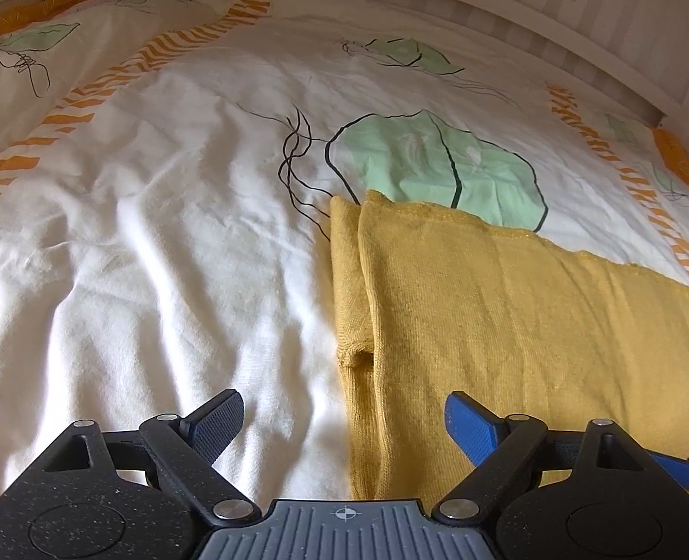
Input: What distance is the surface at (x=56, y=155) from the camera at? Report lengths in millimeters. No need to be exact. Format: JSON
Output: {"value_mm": 262}
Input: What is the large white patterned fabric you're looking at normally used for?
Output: Covering a bed
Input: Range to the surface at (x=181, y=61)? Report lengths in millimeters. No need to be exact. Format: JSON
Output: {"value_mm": 467}
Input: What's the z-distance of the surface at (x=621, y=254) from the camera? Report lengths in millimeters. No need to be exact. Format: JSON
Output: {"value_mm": 342}
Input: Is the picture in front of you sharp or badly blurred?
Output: Fairly sharp
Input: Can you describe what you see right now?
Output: A folded piece of mustard-yellow fabric lies on white patterned bedding, with my gripper's two fingers at the bottom of the view.
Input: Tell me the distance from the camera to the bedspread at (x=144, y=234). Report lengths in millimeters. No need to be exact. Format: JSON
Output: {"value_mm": 216}
